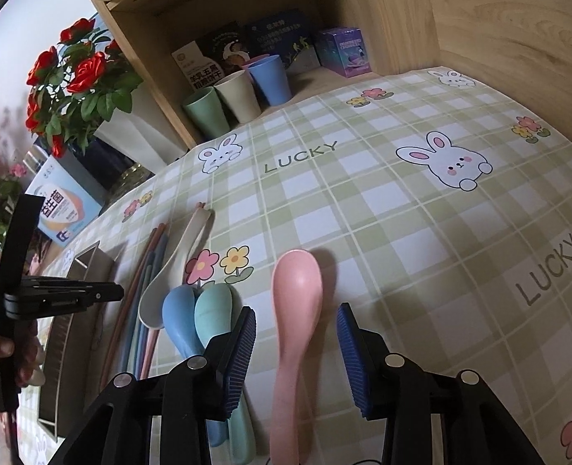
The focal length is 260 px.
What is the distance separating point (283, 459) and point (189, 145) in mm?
489

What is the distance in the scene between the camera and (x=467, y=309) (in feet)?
0.421

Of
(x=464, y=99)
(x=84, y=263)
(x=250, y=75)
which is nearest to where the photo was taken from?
(x=464, y=99)

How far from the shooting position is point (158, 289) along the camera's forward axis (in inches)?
8.54

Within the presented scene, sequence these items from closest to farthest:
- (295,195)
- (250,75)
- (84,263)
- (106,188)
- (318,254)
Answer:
1. (318,254)
2. (295,195)
3. (84,263)
4. (250,75)
5. (106,188)

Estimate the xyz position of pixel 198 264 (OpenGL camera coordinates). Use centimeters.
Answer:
(-8.8, -3.1, -24.4)

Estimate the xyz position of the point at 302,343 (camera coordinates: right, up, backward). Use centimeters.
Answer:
(1.0, -6.8, -14.6)

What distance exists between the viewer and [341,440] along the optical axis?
10.9 centimetres

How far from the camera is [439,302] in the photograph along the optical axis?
140 millimetres

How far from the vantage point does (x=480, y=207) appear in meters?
0.167

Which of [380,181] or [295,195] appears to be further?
[295,195]

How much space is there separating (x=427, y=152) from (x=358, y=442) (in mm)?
260

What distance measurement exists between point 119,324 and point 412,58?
2.106 feet

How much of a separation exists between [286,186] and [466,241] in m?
0.182

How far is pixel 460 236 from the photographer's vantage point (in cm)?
16.1

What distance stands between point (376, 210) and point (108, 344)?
1.057ft

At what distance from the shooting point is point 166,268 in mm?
230

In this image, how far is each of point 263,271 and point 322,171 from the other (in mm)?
124

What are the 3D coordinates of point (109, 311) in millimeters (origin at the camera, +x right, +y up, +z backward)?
(-227, -95, -259)

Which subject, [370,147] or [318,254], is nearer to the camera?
[318,254]

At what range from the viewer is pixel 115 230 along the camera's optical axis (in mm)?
391

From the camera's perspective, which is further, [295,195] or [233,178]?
[233,178]

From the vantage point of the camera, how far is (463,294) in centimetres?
13.5
